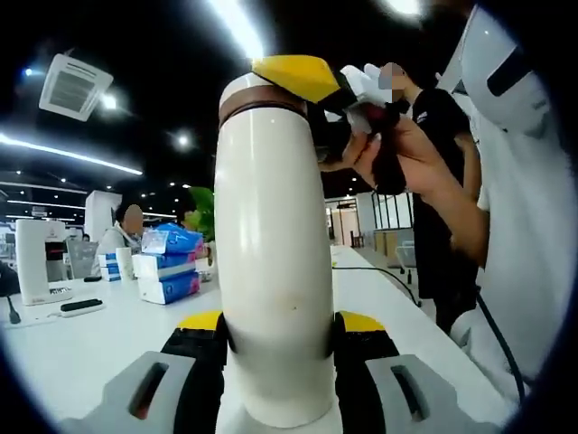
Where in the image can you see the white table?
[81,344]

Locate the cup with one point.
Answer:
(274, 261)

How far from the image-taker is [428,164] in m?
0.15

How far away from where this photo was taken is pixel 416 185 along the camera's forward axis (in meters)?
0.17

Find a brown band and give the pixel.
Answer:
(263, 102)
